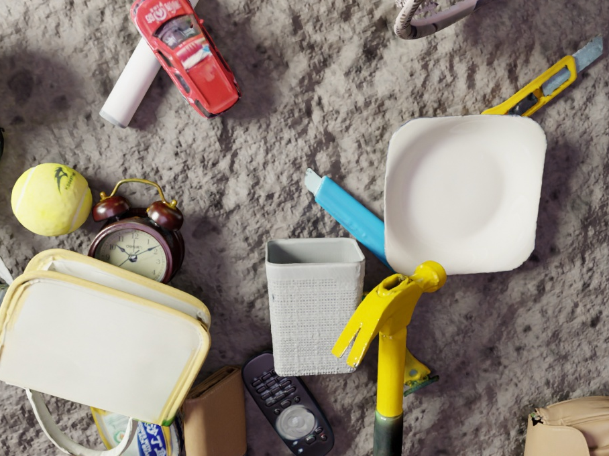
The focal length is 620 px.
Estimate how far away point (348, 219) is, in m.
0.61
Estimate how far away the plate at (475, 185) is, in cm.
61.4
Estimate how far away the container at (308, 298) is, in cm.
59.5
